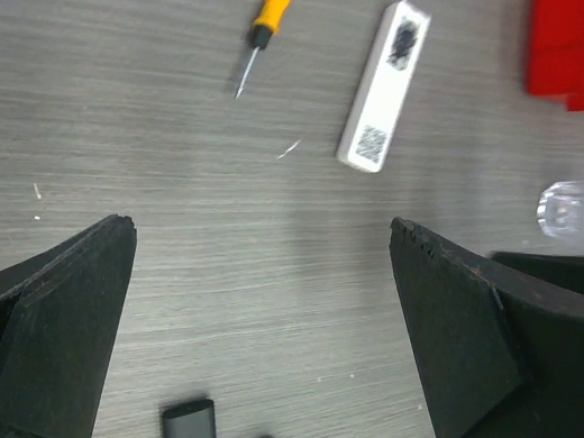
Q1. Determine the physical width of the white remote at column 372, row 122. A rough figure will do. Don't use digits.
A1. Four centimetres.

Q2. Depth of the white remote at column 372, row 122 from the viewer? A rough figure will do. Don't use digits.
A2. Thirty-six centimetres.

Q3. What is the maximum extent of the white remote at column 372, row 122? A rough figure will do. Don't use digits.
A3. Fifteen centimetres.

